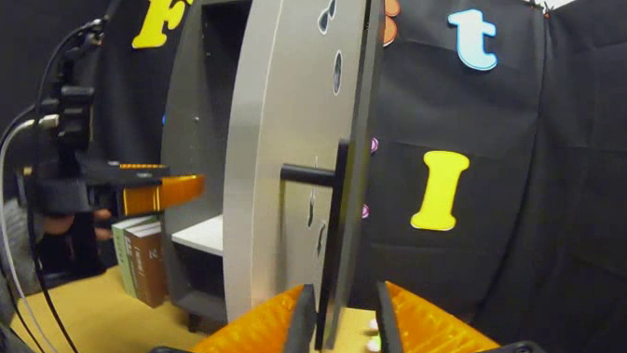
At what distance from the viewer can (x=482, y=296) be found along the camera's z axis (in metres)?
0.895

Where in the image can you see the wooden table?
[108,337]

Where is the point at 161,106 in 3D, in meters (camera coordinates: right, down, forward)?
(-0.504, -0.244, 0.868)

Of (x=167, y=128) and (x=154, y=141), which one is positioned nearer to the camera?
(x=167, y=128)

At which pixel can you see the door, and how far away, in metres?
(285, 114), 0.124 metres

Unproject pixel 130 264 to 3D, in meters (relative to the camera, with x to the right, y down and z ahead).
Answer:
(-0.432, 0.242, 0.584)

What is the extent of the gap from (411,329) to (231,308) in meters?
0.072

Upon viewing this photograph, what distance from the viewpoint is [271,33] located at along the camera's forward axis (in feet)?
0.311

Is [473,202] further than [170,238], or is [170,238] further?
[473,202]

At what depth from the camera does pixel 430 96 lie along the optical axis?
2.695ft

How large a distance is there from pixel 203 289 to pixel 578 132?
3.685 feet

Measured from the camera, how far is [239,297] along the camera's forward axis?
4.34 inches

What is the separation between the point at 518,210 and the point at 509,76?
0.510 m

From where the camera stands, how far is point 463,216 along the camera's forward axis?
864mm

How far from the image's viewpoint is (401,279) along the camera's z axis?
928 millimetres

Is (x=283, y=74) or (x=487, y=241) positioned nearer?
(x=283, y=74)

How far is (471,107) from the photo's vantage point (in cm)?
80.6

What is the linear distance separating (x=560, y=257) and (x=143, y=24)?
1.637 metres

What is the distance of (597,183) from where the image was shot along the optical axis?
530 mm
